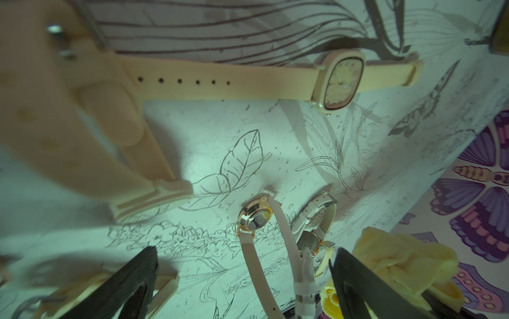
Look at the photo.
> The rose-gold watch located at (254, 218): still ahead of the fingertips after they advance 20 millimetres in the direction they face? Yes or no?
Yes.
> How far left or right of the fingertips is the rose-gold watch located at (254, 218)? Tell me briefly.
6 millimetres right.
